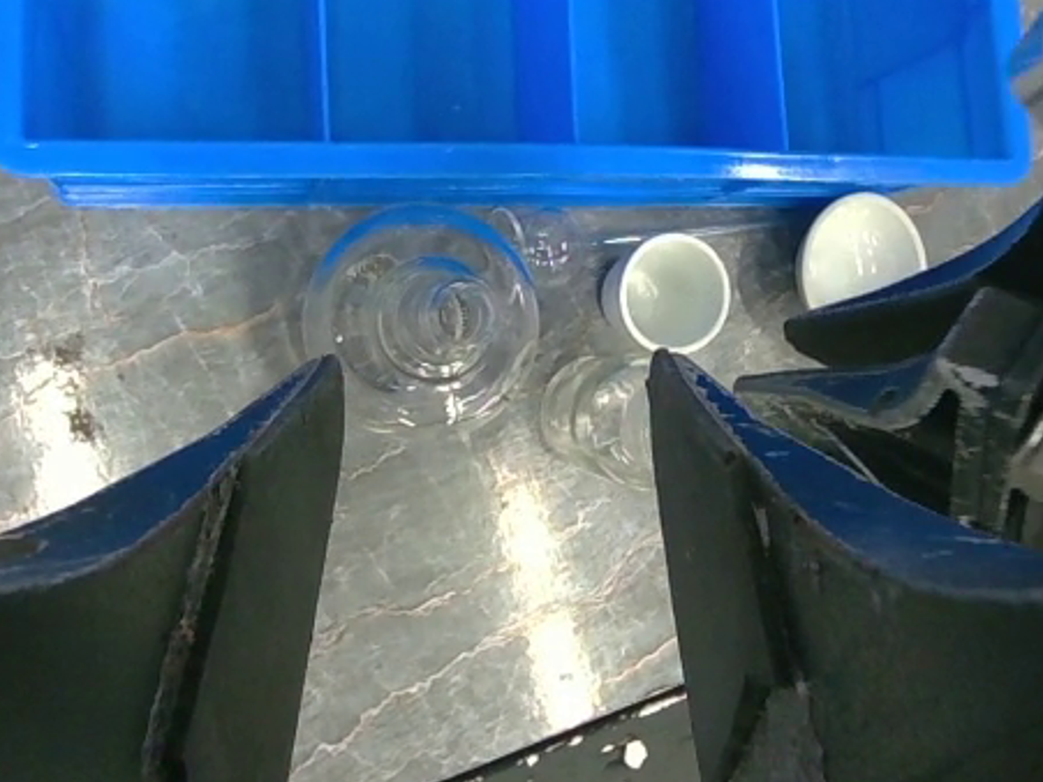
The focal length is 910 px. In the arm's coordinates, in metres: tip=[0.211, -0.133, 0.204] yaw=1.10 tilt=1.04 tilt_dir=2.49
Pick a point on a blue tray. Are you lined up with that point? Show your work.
Blue tray: pixel (493, 156)
Going straight down, the gripper lands at: (364, 381)
Offset right in the picture ≈ 0.032 m
Offset up in the picture ≈ 0.066 m
Picture right, in the arm's axes = (cos(yaw), sin(yaw)) = (cos(1.10), sin(1.10)) = (0.454, 0.891)
Picture up, in the arm's axes = (-sin(yaw), cos(yaw)) = (-0.891, 0.454)
Move = offset right · picture right + offset up · picture up = 0.032 · (0.454, 0.891) + 0.066 · (-0.891, 0.454) = (-0.044, 0.058) m
Goal = tip + move = (0.211, -0.133) + (-0.044, 0.058) = (0.167, -0.075) m
Distance to move = √((-0.044)² + 0.058²) = 0.073 m
Lined up (within 0.02 m)? 0.073 ≥ 0.02, so no
